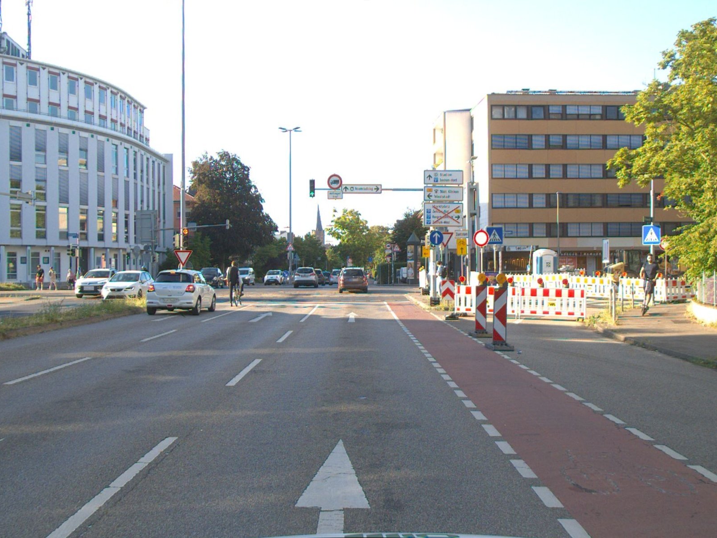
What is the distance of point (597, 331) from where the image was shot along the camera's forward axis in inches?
771

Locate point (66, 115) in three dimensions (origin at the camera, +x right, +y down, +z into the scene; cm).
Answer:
(-3082, -1543, 7637)

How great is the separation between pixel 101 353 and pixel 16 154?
213ft

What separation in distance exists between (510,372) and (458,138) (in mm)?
70835

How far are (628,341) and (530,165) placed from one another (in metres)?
58.1

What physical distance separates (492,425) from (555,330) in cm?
1288

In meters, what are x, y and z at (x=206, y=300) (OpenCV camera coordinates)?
(-5.38, 1.07, 25.76)

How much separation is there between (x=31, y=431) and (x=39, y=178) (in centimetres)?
7183

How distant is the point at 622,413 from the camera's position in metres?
8.12

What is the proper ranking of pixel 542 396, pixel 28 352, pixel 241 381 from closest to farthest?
1. pixel 542 396
2. pixel 241 381
3. pixel 28 352

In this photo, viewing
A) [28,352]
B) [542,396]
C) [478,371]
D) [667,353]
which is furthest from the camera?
[667,353]

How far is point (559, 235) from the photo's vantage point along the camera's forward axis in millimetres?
72835

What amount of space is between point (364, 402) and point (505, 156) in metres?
66.6

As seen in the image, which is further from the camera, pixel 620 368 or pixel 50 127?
pixel 50 127

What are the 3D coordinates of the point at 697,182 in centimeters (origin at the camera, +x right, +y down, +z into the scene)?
(999, -244, 2120)

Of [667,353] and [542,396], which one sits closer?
[542,396]

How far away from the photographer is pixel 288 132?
226 ft

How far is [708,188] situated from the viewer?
62.6 ft

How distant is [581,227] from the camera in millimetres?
72876

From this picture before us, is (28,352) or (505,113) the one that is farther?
(505,113)

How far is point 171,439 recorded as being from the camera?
6692 mm

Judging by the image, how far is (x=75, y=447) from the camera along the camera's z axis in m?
6.48

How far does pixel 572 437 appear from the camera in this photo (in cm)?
679
